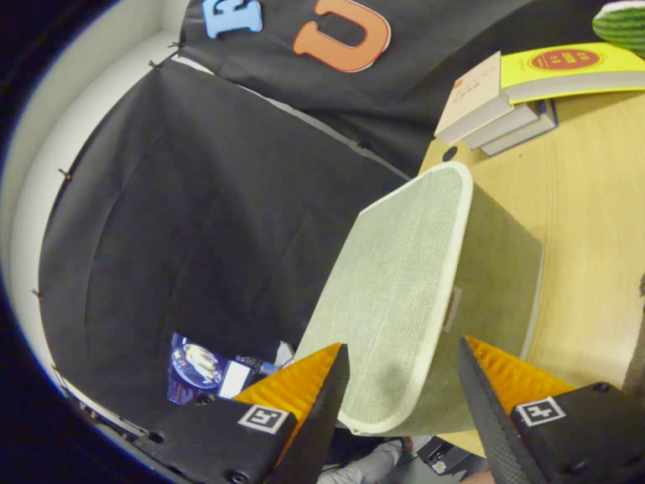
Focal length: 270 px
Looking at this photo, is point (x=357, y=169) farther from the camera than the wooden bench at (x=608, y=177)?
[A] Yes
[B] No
[A]
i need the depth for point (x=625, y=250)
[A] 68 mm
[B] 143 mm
[B]
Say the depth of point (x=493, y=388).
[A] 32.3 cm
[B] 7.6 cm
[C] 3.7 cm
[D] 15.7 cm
[B]
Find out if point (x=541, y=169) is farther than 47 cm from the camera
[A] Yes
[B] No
[B]
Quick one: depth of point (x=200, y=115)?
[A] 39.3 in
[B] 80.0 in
[A]
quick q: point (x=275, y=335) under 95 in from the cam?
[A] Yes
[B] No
[A]
